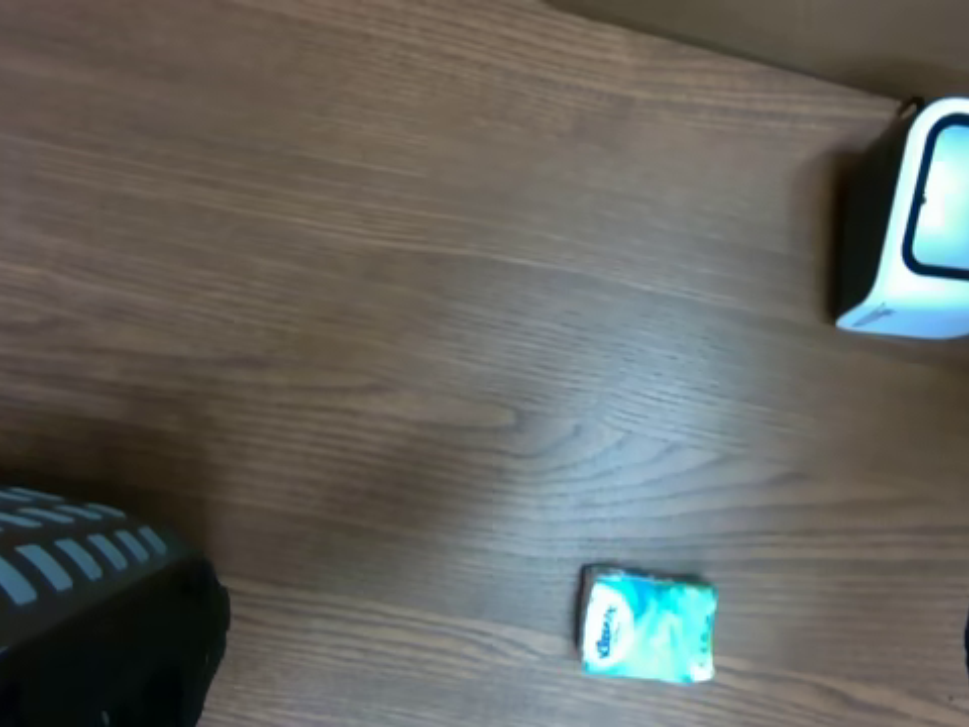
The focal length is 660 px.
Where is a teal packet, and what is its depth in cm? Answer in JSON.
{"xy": [649, 620], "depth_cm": 36.3}
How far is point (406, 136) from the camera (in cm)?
40.0
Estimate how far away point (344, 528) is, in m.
0.38
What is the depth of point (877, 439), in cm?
41.3
